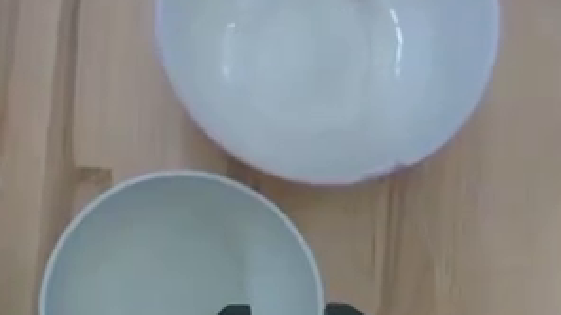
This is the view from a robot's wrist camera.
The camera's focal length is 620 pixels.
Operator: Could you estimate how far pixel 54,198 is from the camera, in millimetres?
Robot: 387 millimetres
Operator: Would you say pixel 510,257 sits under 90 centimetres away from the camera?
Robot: yep
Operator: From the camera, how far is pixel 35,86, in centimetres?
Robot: 40.0 centimetres
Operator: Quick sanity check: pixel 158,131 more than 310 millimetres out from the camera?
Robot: yep
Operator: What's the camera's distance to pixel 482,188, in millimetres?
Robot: 428 millimetres
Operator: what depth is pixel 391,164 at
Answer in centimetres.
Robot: 33.2 centimetres
